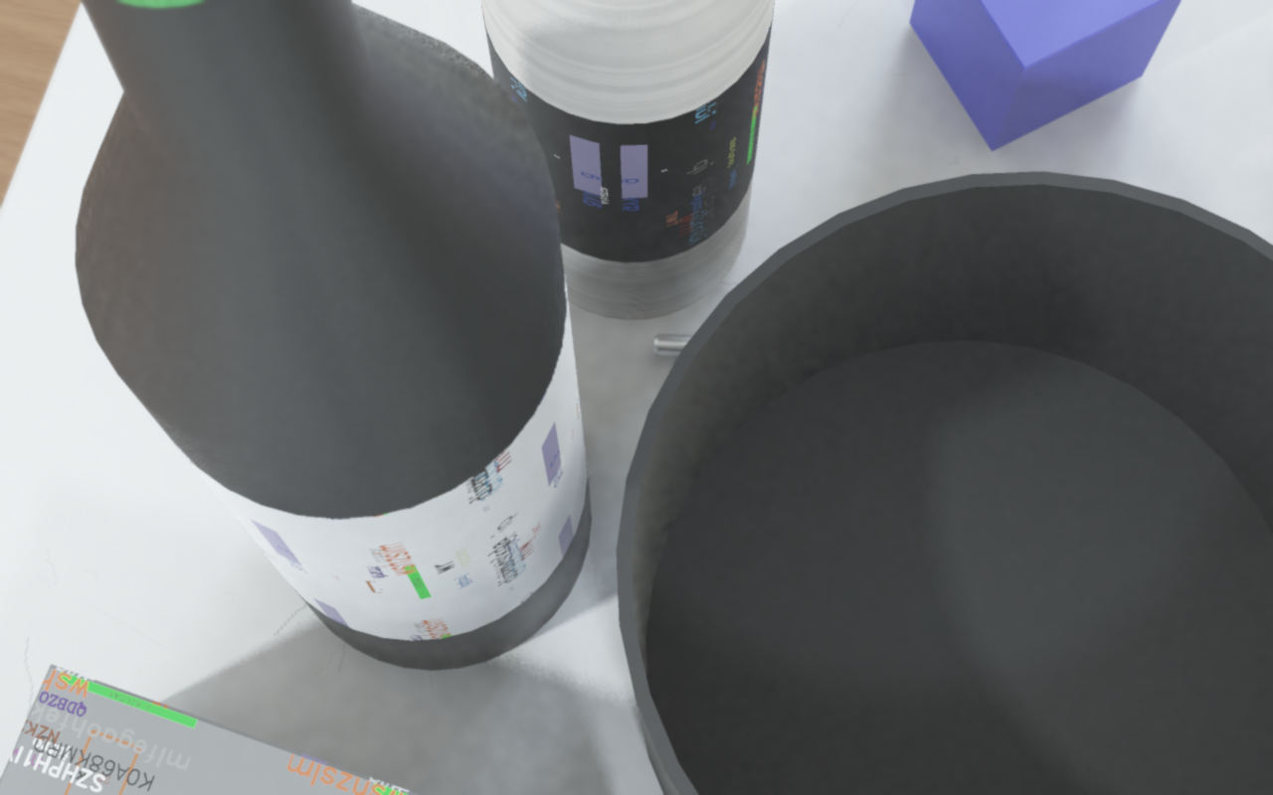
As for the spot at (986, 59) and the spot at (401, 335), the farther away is the spot at (986, 59).
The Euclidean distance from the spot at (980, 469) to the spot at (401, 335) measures 236 mm.
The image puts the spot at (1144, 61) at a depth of 509 mm.
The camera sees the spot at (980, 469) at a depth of 484 mm.
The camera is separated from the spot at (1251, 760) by 462 mm.
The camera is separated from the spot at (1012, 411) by 489 mm.
